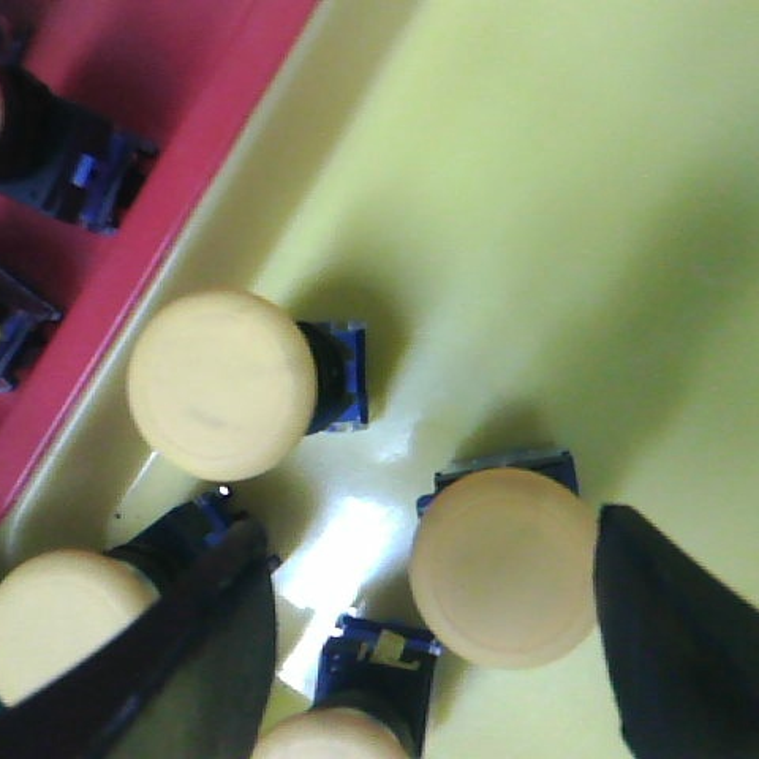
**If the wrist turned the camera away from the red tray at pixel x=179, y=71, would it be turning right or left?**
Right.

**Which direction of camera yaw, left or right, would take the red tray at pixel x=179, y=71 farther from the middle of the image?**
Right.

